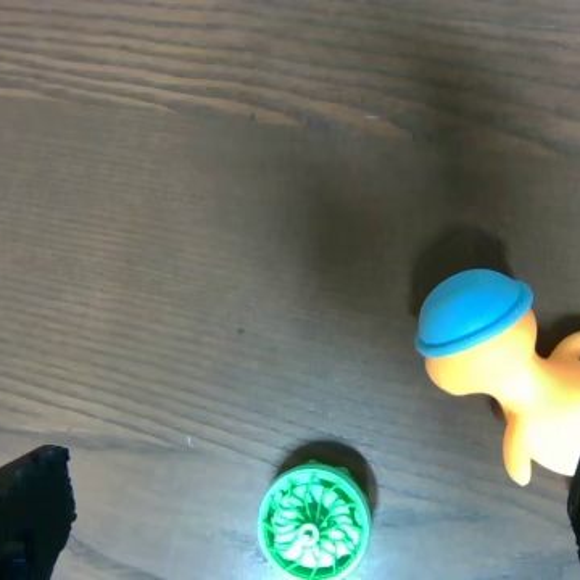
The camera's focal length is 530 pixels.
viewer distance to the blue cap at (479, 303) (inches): 8.4
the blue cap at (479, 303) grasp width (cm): 3.0
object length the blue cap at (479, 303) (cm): 4.7
